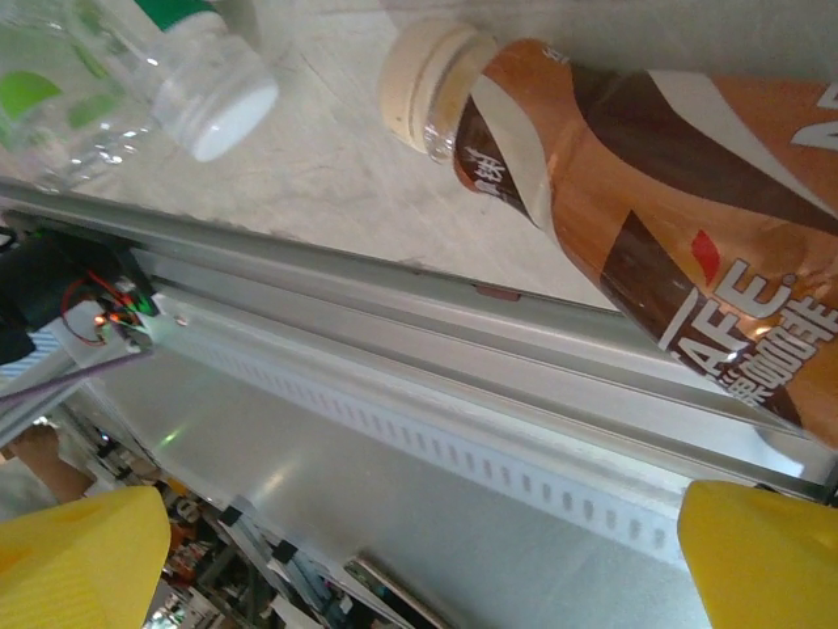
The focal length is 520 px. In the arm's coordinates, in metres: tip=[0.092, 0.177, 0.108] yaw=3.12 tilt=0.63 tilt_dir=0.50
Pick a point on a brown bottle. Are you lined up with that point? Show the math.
Brown bottle: pixel (630, 171)
Where the gripper would land if lowered vertically: (597, 235)
Error right in the image ~ 0.010 m
Error up in the image ~ 0.044 m
Image right, in the arm's axes = (cos(yaw), sin(yaw)) = (cos(3.12), sin(3.12)) = (-1.000, 0.022)
Image up, in the arm's axes = (-sin(yaw), cos(yaw)) = (-0.022, -1.000)
Move = error right * image right + error up * image up = 0.010 * (-1.000, 0.022) + 0.044 * (-0.022, -1.000) = (-0.011, -0.044) m
Goal = tip + move = (0.092, 0.177) + (-0.011, -0.044) = (0.081, 0.133) m
Distance to move = sqrt((-0.011)**2 + (-0.044)**2) = 0.045 m
Lined up (within 0.02 m)? 0.045 >= 0.02, so no
